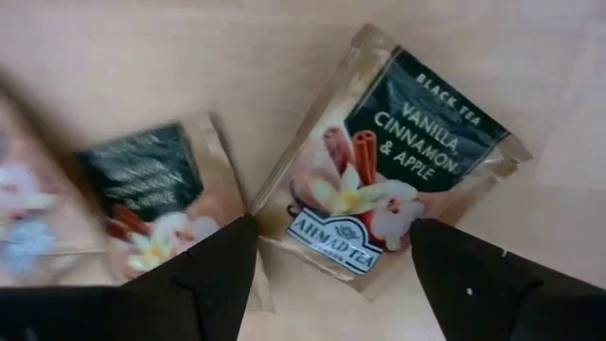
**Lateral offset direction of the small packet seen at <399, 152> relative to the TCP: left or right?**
right

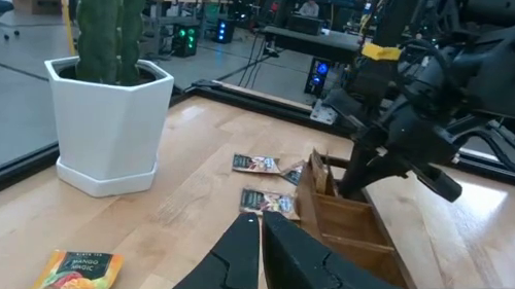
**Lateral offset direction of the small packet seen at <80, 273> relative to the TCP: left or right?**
left

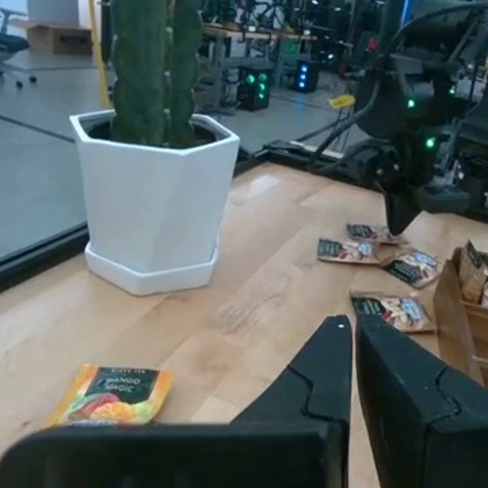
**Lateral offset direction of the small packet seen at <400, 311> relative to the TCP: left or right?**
right

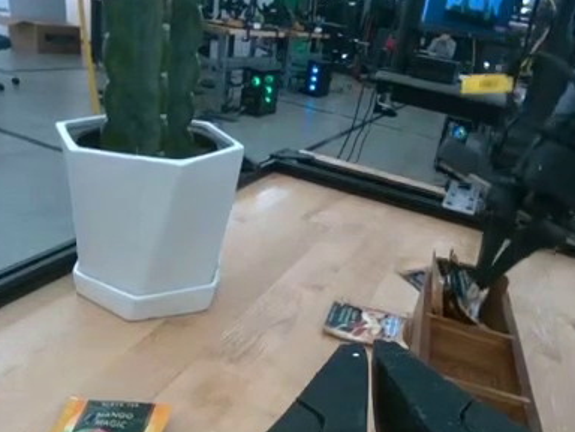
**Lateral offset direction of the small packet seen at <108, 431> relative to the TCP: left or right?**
left

